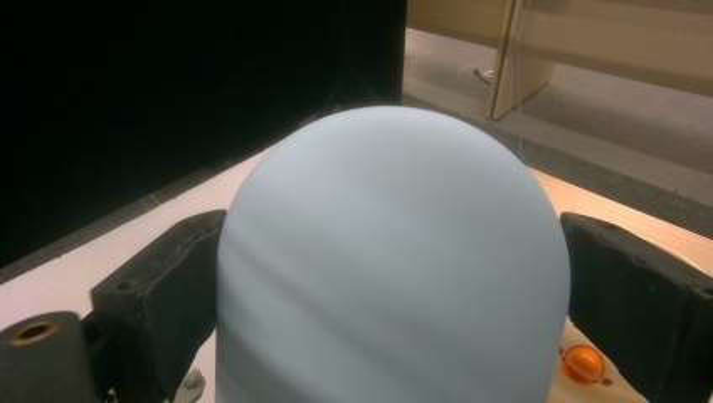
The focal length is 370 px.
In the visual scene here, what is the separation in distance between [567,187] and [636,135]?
1.673m

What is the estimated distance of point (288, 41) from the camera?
3.917 feet

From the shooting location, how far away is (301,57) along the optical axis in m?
1.256

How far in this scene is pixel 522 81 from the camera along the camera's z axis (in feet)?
6.063

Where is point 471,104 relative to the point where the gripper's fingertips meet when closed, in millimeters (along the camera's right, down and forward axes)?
(605, -520, 1826)

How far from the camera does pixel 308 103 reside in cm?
137.4

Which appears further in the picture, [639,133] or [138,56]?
[639,133]

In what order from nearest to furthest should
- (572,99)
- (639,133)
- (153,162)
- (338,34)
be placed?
(153,162)
(338,34)
(639,133)
(572,99)

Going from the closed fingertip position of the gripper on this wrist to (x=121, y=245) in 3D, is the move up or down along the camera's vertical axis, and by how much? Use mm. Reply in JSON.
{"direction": "down", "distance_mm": 40}

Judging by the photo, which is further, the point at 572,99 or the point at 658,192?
the point at 572,99

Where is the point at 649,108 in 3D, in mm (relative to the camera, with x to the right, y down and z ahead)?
(1520, -482, 1875)

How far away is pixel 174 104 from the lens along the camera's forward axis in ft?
3.319

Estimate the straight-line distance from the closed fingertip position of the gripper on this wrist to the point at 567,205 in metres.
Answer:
0.391

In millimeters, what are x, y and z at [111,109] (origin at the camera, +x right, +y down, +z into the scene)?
(-600, -225, 892)

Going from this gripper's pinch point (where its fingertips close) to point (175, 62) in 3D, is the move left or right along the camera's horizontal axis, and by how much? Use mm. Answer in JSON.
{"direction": "left", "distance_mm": 484}

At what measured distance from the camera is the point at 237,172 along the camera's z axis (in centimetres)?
46.9

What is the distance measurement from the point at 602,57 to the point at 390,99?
2.805ft

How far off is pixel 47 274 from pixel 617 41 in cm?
178.9

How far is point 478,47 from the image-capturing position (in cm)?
253.6

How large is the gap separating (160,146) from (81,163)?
195 millimetres

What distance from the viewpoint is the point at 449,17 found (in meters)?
1.750

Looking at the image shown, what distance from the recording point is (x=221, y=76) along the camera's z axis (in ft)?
3.571

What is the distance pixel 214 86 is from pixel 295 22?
1.112 feet

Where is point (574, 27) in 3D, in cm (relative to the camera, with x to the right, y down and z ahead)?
(86.6, -69.1, 143.9)

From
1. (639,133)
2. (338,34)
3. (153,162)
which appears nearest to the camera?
(153,162)

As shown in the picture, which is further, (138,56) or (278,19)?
(278,19)

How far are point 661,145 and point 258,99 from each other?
1.760 metres
